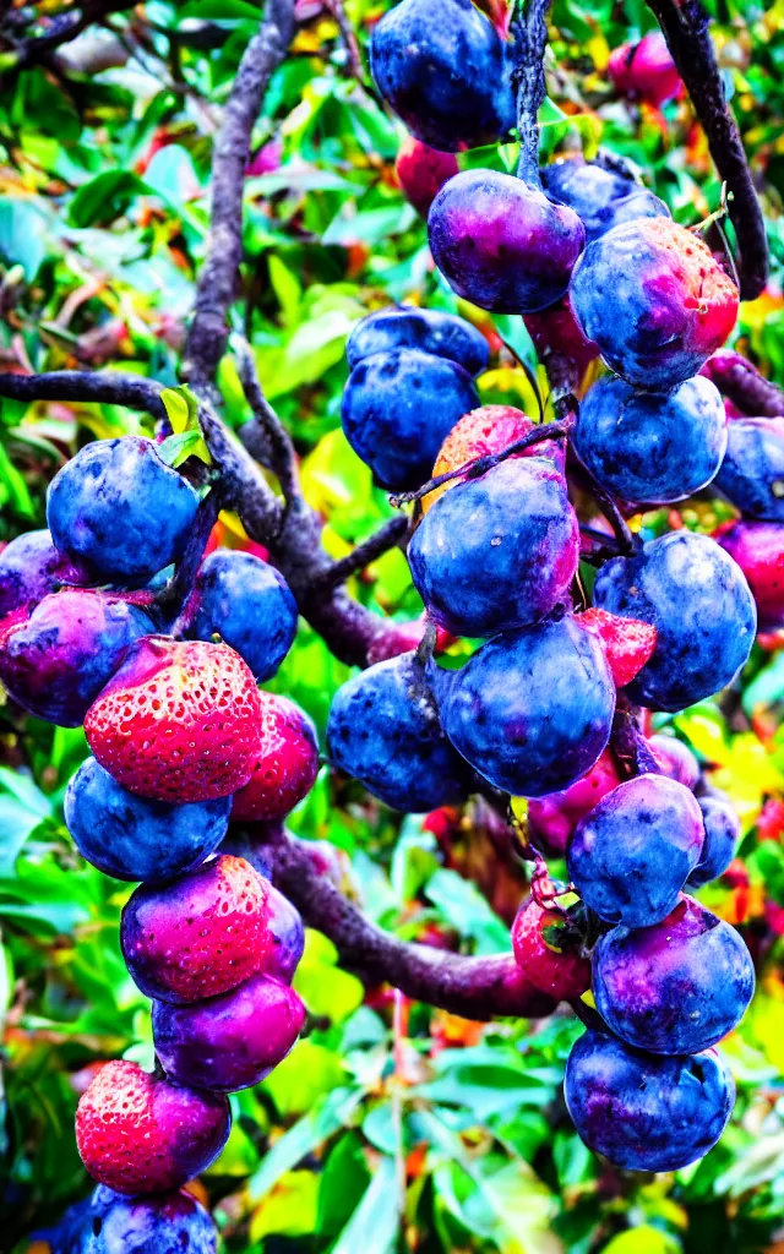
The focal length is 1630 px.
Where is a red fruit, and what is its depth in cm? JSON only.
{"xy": [177, 721], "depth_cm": 37.0}
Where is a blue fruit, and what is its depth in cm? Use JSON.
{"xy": [531, 708], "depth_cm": 35.2}
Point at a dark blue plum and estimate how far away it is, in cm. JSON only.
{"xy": [682, 616], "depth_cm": 39.2}
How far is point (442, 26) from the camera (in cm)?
42.0
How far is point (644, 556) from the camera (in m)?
0.40
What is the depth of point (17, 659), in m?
0.39
